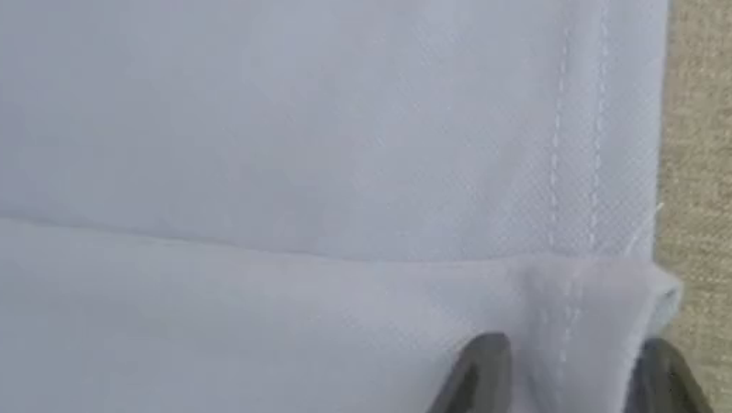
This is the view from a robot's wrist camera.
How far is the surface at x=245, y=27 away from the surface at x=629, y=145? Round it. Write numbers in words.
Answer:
seven centimetres
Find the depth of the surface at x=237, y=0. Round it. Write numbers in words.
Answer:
thirteen centimetres
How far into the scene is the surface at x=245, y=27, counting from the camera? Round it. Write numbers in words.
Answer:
thirteen centimetres
